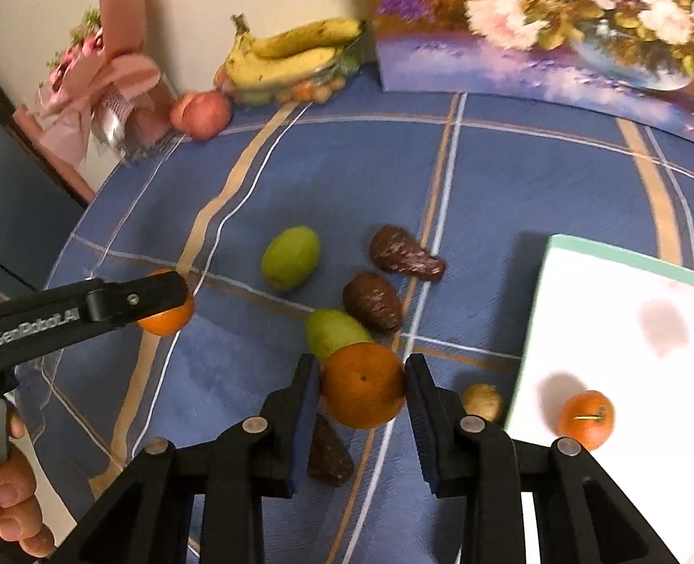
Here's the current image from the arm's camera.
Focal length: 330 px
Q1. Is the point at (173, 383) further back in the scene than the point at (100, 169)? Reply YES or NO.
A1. NO

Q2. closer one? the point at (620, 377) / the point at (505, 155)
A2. the point at (620, 377)

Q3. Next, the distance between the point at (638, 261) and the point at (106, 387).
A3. ~19.0 in

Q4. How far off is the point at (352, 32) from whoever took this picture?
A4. ~12.1 in

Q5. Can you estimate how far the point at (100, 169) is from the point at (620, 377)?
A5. ~60.1 in

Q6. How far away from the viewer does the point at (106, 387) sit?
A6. ~10.4 in

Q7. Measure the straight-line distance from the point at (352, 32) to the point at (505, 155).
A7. ~9.2 in

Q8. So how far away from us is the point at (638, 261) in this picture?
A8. ~6.2 in

